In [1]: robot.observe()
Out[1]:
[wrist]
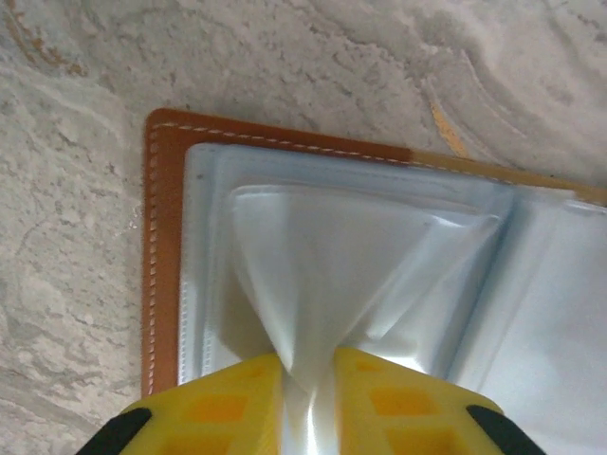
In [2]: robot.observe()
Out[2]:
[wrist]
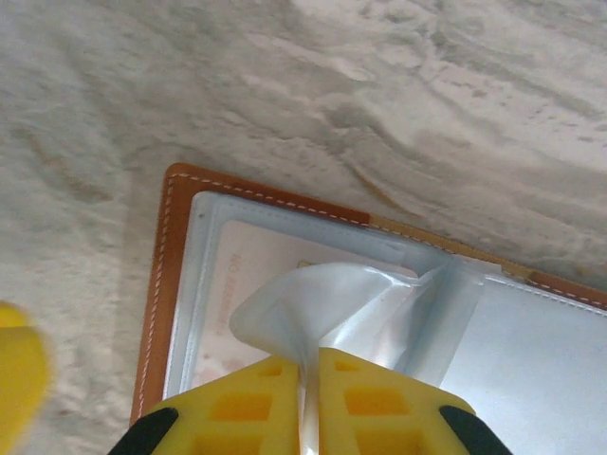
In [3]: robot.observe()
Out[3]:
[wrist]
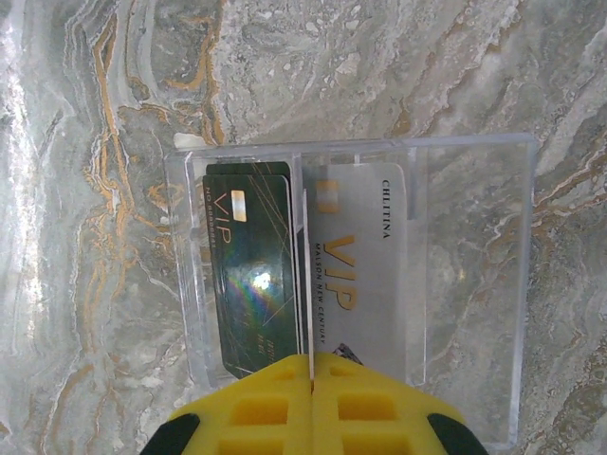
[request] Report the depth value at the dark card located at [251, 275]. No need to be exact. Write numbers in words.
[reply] Thirteen centimetres
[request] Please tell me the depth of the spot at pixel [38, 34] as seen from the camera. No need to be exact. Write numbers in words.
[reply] Fourteen centimetres
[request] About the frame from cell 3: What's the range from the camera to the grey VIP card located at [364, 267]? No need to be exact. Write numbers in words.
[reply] Twelve centimetres
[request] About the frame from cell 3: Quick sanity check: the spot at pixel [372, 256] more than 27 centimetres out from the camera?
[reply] No
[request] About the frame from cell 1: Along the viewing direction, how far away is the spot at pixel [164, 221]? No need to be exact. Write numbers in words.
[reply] Nine centimetres
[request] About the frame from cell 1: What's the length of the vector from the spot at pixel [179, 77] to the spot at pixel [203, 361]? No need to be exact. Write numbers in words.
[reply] Seven centimetres
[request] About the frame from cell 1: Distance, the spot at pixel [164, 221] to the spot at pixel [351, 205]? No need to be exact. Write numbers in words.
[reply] Five centimetres
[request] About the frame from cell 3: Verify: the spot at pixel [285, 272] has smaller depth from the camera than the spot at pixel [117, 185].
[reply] Yes
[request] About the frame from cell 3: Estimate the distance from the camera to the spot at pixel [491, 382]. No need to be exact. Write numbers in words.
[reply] Nineteen centimetres
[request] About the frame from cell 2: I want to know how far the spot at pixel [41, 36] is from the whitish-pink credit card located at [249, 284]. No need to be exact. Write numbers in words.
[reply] Nine centimetres
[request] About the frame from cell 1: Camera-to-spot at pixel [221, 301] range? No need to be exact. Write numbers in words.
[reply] Ten centimetres
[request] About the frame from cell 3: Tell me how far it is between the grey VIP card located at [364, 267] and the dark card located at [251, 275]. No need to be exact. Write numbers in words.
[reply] Four centimetres
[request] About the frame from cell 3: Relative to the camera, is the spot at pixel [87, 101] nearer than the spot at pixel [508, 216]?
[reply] Yes
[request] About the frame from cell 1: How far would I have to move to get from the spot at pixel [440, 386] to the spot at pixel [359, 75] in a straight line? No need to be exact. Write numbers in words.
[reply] Seven centimetres
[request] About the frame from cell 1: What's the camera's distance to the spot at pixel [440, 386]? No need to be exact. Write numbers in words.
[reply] Seven centimetres
